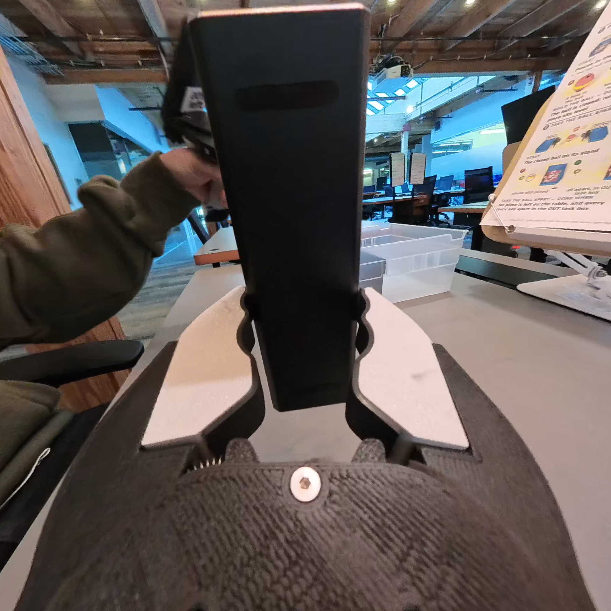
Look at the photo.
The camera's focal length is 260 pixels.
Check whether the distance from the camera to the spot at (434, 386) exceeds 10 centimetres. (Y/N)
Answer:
N
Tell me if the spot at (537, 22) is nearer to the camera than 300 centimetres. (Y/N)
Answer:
N
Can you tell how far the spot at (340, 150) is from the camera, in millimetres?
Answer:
~84 millimetres
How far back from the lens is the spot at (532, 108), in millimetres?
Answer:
~1413 millimetres
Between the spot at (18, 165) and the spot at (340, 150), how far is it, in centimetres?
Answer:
~91.8 centimetres
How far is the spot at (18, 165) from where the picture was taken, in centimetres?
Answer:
~61.1 centimetres
